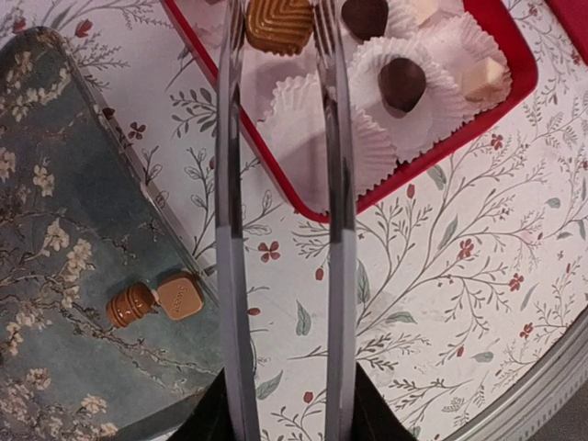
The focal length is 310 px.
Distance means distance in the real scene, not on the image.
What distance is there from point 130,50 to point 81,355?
21.9 centimetres

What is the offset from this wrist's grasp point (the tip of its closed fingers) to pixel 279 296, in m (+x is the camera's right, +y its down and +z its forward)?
(-0.008, 0.000, 0.105)

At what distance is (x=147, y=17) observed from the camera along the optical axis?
0.551 ft

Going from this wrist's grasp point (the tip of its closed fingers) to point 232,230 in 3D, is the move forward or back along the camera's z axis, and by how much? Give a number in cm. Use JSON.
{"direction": "back", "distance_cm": 2.8}

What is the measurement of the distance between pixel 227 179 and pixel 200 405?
0.181 feet

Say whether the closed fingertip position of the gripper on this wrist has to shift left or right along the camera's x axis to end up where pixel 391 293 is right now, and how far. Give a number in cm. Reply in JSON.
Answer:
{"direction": "right", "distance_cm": 7.0}

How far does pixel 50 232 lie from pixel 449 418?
370 millimetres

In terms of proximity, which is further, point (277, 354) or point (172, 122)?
point (277, 354)

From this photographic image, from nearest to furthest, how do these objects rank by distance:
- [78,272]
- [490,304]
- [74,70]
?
[74,70]
[78,272]
[490,304]

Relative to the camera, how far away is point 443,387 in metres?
0.224

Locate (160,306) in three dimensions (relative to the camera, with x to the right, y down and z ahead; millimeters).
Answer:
(-85, 58, 185)

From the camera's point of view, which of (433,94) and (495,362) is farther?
(495,362)

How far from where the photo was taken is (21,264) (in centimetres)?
16.9

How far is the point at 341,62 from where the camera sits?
7.2cm

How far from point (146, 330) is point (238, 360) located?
15.9cm

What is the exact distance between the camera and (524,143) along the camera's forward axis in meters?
0.208

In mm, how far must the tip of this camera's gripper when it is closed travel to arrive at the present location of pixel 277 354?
118

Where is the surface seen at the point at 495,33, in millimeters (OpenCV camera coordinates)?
(138, -123, 155)

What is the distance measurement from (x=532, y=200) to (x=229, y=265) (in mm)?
267

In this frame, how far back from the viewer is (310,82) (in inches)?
6.27

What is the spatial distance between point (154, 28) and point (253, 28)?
12.2cm

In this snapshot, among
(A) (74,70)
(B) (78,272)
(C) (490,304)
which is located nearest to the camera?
(A) (74,70)

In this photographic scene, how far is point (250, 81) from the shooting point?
0.179 meters

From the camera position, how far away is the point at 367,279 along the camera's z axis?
20.4cm

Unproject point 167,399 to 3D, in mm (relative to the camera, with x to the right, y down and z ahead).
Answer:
(-92, 136, 194)

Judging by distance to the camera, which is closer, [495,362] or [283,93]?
[283,93]

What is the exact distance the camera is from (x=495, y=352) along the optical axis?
0.747ft
